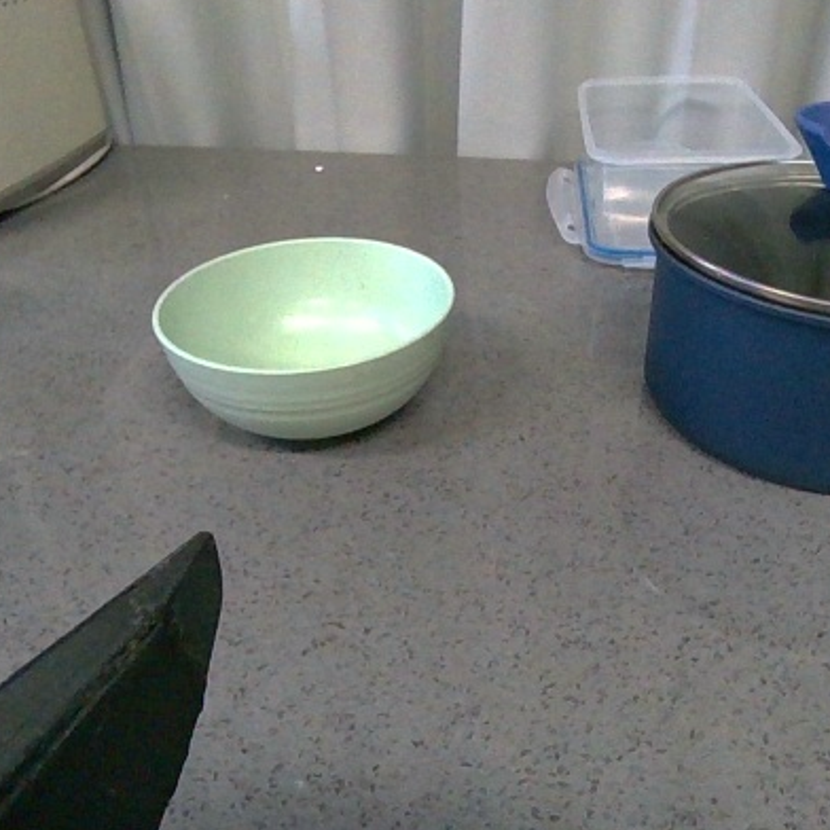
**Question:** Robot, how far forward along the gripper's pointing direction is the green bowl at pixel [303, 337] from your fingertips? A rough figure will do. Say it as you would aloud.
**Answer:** Three hundred one millimetres

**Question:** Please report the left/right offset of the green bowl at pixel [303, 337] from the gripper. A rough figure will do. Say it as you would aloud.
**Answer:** Left by ninety-nine millimetres

